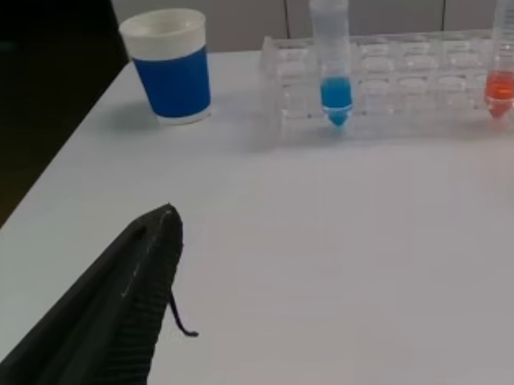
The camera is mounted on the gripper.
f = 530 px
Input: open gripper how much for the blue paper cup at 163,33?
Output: That'd be about 6.5 centimeters.
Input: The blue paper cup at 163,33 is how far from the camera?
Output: The camera is 50.2 centimeters from the blue paper cup at 163,33.
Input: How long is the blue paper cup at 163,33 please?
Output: Somewhere around 10.7 centimeters.
